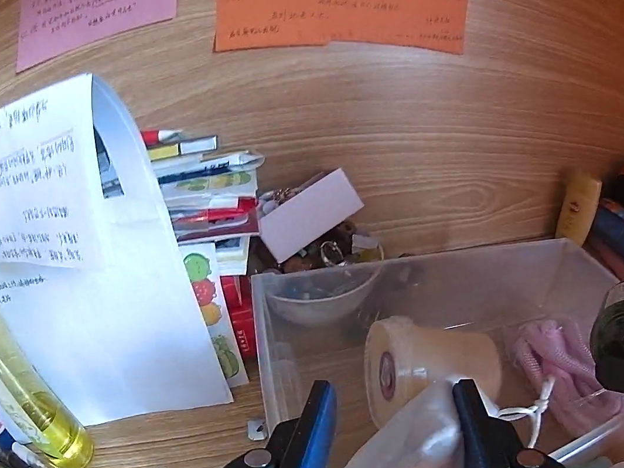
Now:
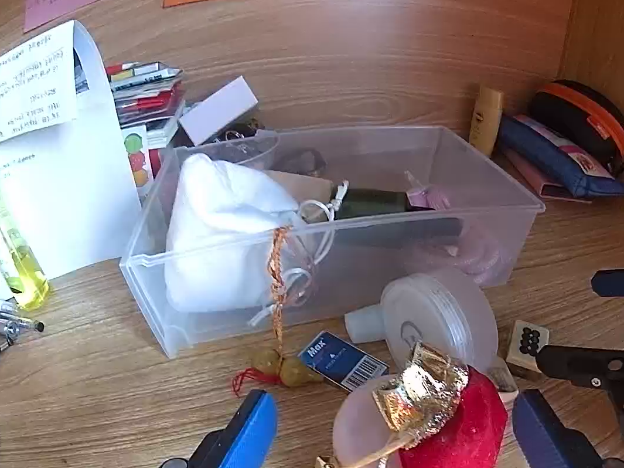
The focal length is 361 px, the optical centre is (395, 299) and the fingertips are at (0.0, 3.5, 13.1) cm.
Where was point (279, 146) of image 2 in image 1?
[385, 265]
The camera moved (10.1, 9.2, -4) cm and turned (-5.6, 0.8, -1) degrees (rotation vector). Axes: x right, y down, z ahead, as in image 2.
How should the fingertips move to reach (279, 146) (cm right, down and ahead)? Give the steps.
Match in image 1: (385, 265)
Lens distortion: too large to triangulate
Estimated depth ≈ 28.4 cm
Right of the camera ≈ -10.2 cm
Down from the camera ≈ -13.4 cm
From the fingertips = (right, down, depth) − fingertips = (-10.2, -13.4, 28.4) − (0.0, 3.5, 13.1) = (-10.2, -16.9, 15.3) cm
Between the fingers? no
